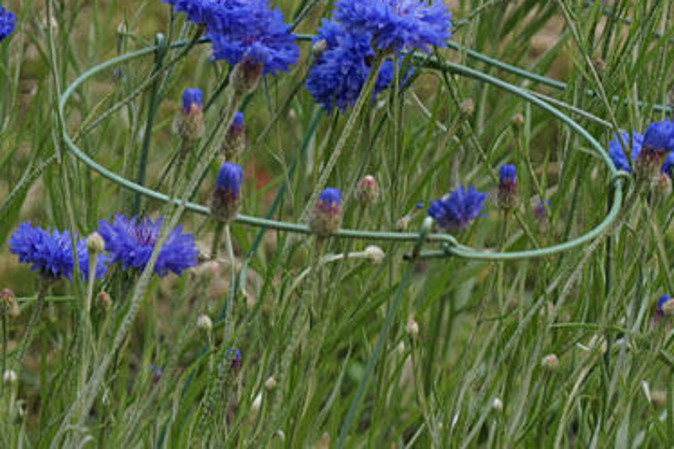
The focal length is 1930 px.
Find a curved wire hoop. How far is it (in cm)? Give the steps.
Location: (372, 237)
Edges: (63, 134), (620, 204)
Apparent size = √((620 − 63)² + (204 − 134)²) = 561 px
Real size ≈ 19.2 cm
Distance from the camera = focal length × real size / apparent size = 1930 × 19.2 / 561 = 66.1 cm
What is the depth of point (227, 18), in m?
0.682
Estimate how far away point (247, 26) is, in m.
0.686
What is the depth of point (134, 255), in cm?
68.6
